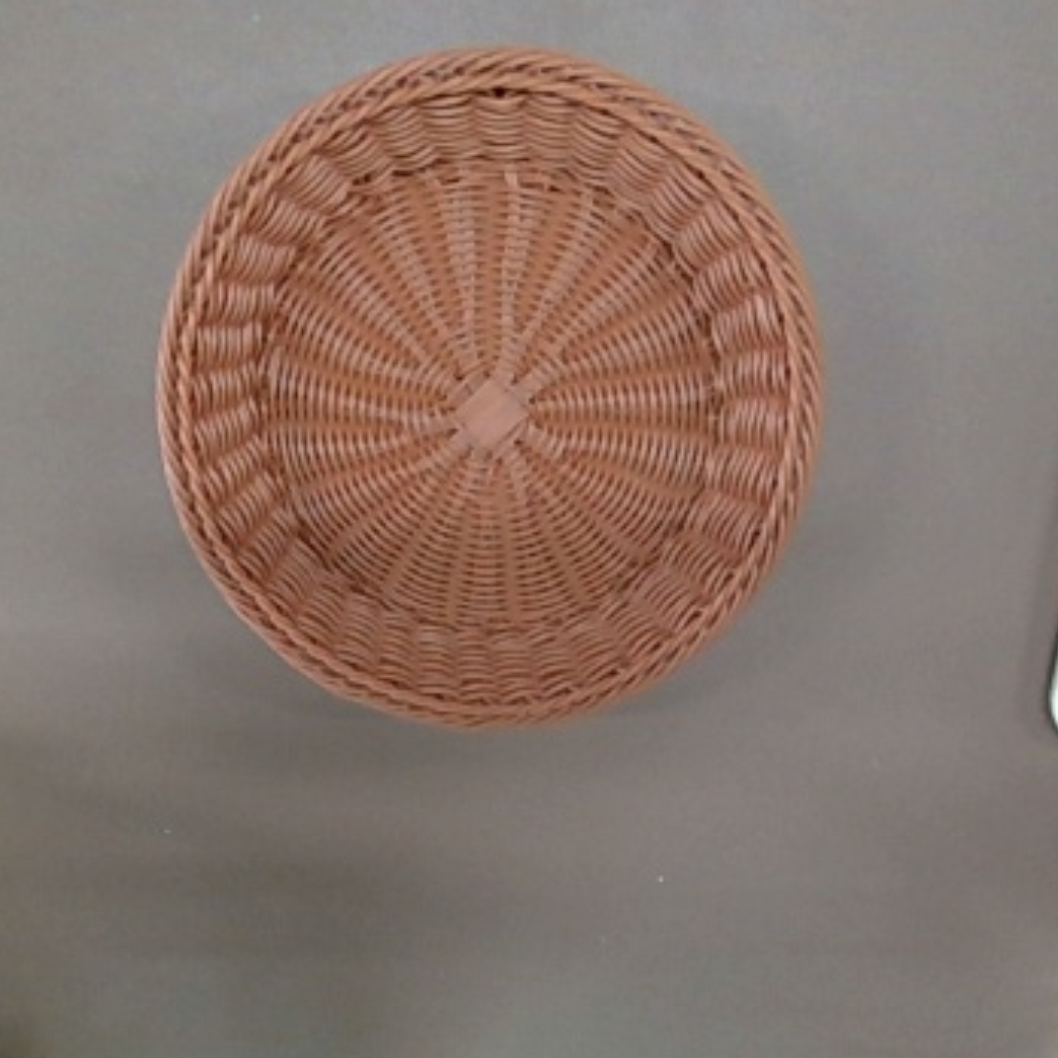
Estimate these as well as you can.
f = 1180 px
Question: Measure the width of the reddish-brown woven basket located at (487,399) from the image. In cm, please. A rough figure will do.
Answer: Close to 29 cm.

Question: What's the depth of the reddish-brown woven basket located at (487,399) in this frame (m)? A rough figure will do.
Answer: It's roughly 0.56 m from the lens.

